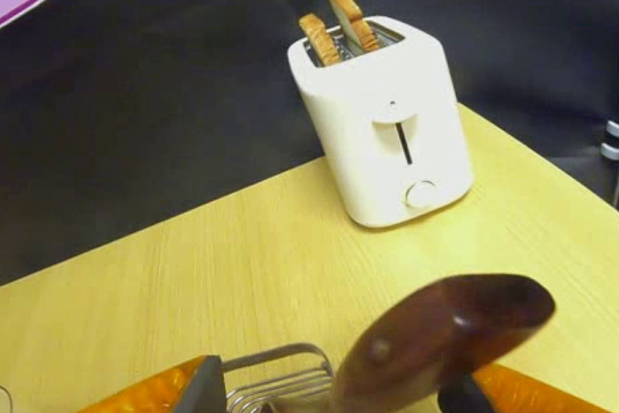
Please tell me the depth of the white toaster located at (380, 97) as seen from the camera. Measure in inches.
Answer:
12.2
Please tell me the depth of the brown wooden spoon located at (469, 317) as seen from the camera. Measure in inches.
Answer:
2.8
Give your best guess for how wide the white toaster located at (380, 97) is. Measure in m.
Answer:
0.114
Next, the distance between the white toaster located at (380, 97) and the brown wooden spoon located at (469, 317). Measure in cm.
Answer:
25.7
